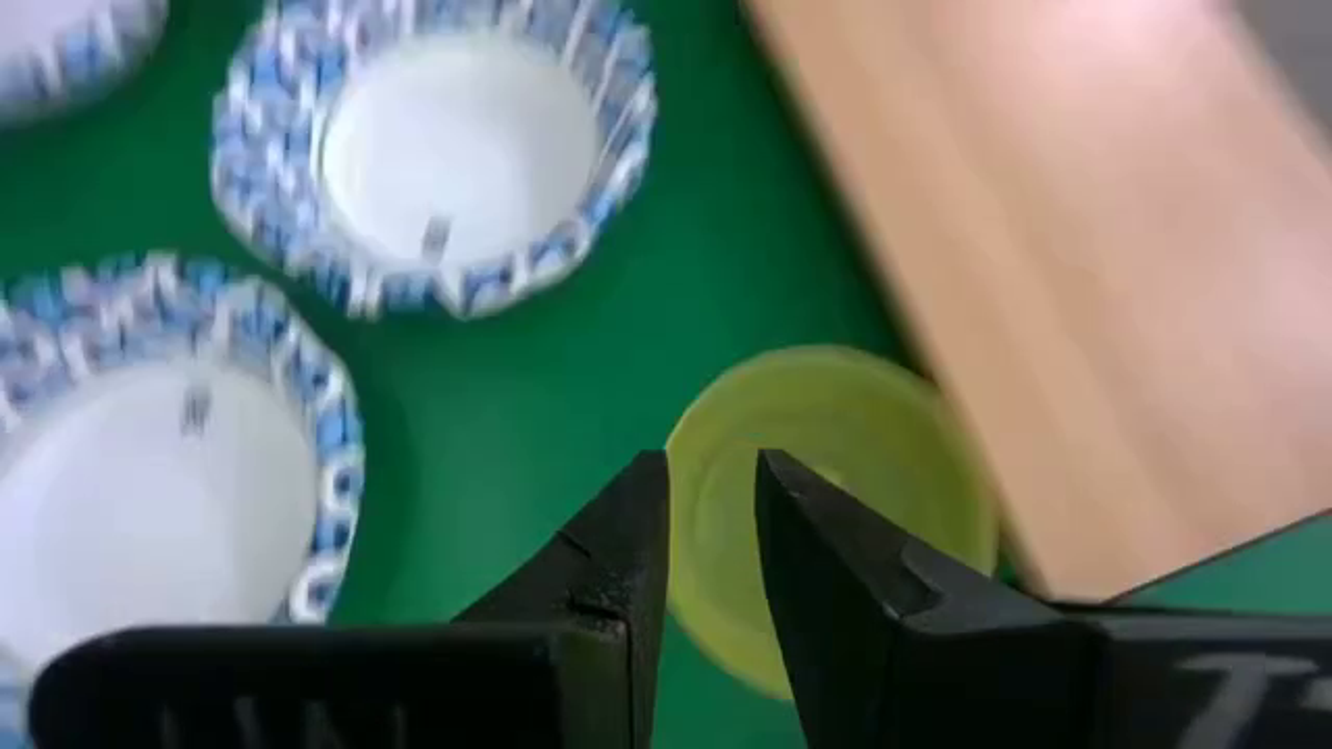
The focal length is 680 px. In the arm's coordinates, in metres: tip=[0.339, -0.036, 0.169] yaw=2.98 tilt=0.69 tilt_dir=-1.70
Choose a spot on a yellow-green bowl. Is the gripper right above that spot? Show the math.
Yellow-green bowl: pixel (871, 448)
Where the gripper would land: (700, 562)
Error right in the picture ≈ 0.069 m
Error up in the picture ≈ 0.043 m
Picture right, in the arm's axes = (cos(yaw), sin(yaw)) = (cos(2.98), sin(2.98)) = (-0.987, 0.161)
Picture up, in the arm's axes = (-sin(yaw), cos(yaw)) = (-0.161, -0.987)
Move = error right · picture right + error up · picture up = 0.069 · (-0.987, 0.161) + 0.043 · (-0.161, -0.987) = (-0.075, -0.031) m
New position = tip + move = (0.339, -0.036) + (-0.075, -0.031) = (0.264, -0.067) m
Distance to move = √((-0.075)² + (-0.031)²) = 0.081 m
Lined up (within 0.02 m)? 0.081 ≥ 0.02, so no
